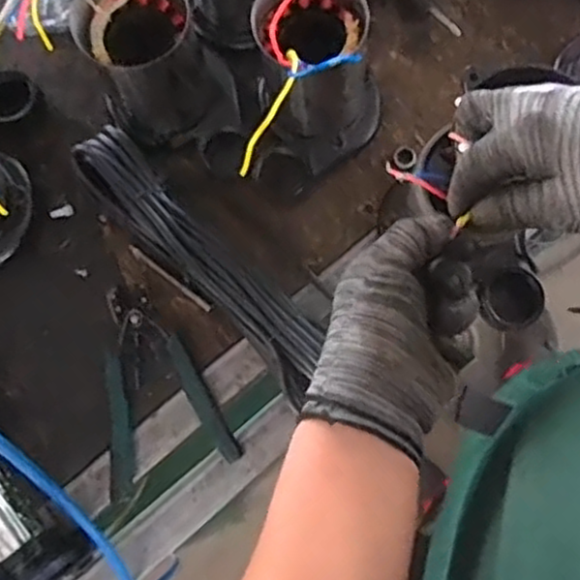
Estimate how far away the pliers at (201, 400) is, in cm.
63.5
